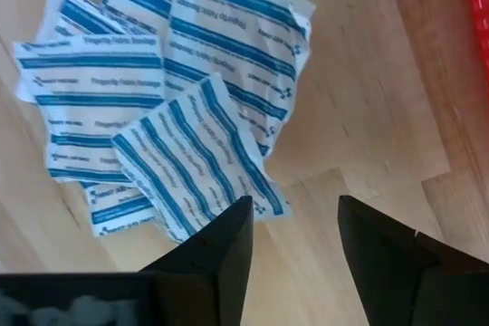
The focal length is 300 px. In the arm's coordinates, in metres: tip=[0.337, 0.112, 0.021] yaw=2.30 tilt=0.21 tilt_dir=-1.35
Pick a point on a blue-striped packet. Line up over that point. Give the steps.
Blue-striped packet: pixel (190, 157)
Where the gripper would land: (309, 185)
Offset right in the picture ≈ -0.046 m
Offset up in the picture ≈ 0.017 m
Picture right, in the arm's axes = (cos(yaw), sin(yaw)) = (cos(2.30), sin(2.30)) = (-0.666, 0.746)
Picture up, in the arm's axes = (-sin(yaw), cos(yaw)) = (-0.746, -0.666)
Move = offset right × picture right + offset up × picture up = -0.046 × (-0.666, 0.746) + 0.017 × (-0.746, -0.666) = (0.018, -0.046) m
Target = tip + move = (0.337, 0.112) + (0.018, -0.046) = (0.355, 0.066) m
Length of the move = √(0.018² + (-0.046)²) = 0.049 m
Lined up before moving (within 0.02 m)? 0.049 ≥ 0.02, so no
